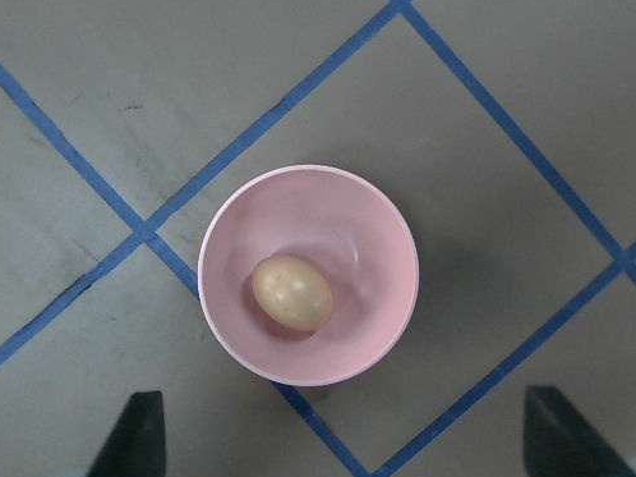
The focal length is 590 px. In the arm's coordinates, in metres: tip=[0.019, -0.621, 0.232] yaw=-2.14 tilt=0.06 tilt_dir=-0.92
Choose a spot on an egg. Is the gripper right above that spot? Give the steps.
Egg: at (291, 290)
Spot straight below the gripper: (307, 265)
Error right in the image ≈ -0.010 m
Error up in the image ≈ -0.015 m
Image right, in the arm's axes = (cos(yaw), sin(yaw)) = (cos(-2.14), sin(-2.14)) = (-0.539, -0.842)
Image up, in the arm's axes = (-sin(yaw), cos(yaw)) = (0.842, -0.539)
Move = error right × image right + error up × image up = -0.010 × (-0.539, -0.842) + (-0.015) × (0.842, -0.539) = (-0.007, 0.017) m
New position = tip + move = (0.019, -0.621) + (-0.007, 0.017) = (0.012, -0.604) m
Length of the move = √((-0.007)² + 0.017²) = 0.018 m
Lined up (within 0.02 m)? 0.018 < 0.02, so yes
